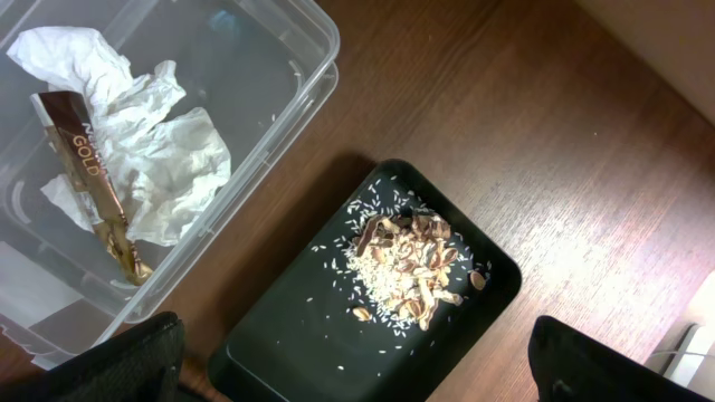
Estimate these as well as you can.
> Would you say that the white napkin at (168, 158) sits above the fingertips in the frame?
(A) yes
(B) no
(A) yes
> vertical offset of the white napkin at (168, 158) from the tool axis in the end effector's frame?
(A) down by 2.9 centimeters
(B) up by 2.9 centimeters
(A) down by 2.9 centimeters
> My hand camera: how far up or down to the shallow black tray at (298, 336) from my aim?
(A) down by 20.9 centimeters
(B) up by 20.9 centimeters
(A) down by 20.9 centimeters
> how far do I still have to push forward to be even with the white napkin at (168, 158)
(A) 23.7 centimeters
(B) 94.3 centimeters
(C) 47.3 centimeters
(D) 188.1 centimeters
(A) 23.7 centimeters
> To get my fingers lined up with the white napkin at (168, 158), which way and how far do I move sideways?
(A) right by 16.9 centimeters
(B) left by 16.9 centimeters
(B) left by 16.9 centimeters
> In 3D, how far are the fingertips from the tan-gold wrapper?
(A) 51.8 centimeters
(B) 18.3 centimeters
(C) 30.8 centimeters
(C) 30.8 centimeters
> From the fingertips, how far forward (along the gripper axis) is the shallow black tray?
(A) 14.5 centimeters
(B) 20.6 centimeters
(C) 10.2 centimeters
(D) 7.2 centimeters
(B) 20.6 centimeters
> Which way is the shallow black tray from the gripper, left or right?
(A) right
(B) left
(B) left
